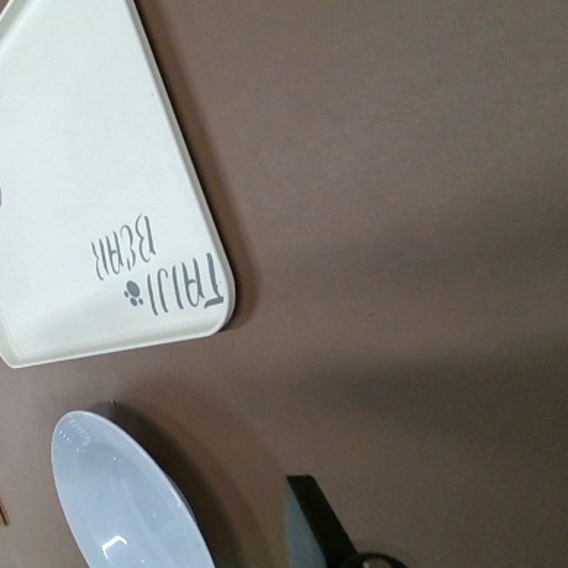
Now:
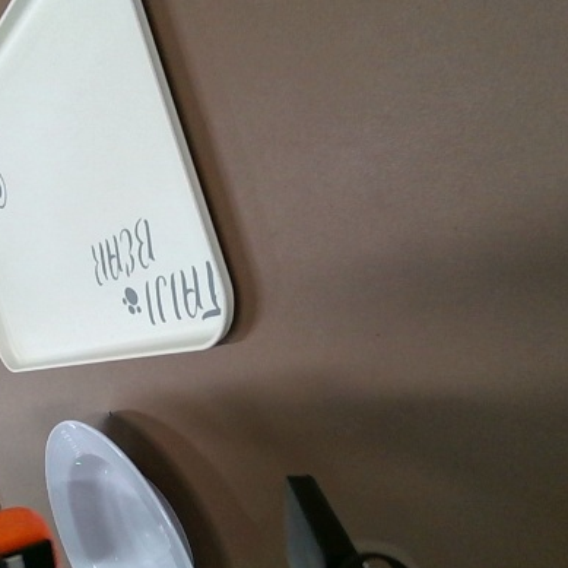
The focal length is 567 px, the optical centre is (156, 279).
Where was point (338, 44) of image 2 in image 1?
[327, 50]
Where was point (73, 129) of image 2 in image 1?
[70, 131]
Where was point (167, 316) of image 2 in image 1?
[169, 306]
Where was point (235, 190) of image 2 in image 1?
[233, 186]
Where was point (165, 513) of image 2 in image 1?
[176, 492]
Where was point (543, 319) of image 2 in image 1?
[519, 292]
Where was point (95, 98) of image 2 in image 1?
[92, 101]
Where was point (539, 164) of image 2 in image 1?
[511, 156]
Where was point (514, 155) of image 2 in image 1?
[490, 149]
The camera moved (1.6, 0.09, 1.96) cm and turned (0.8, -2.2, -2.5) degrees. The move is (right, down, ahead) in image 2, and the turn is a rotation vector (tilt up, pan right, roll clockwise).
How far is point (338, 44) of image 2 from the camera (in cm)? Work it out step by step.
In image 1: (327, 50)
Lens distortion: small
Without the rotation = (327, 50) rotated by (-0.8, 2.2, 2.5) degrees = (360, 64)
Disparity in x = 360 − 338 = 22 px
Pixels from centre = 360 − 156 = 204 px
Depth = (focal length × move right − pixels from centre × move ahead) / disparity = (567 × 1.6 − 204 × 1.96) / 22 = (907.2 − 399.84) / 22 = 507.36 / 22 = 23.1 cm
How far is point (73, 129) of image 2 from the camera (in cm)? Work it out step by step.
In image 1: (70, 131)
Lens distortion: small
Without the rotation = (70, 131) rotated by (-0.8, 2.2, 2.5) degrees = (99, 137)
Disparity in x = 99 − 73 = 26 px
Pixels from centre = 99 − 156 = -57 px
Depth = (focal length × move right − pixels from centre × move ahead) / disparity = (567 × 1.6 − (-57) × 1.96) / 26 = (907.2 − (-111.72)) / 26 = 1018.92 / 26 = 39.2 cm
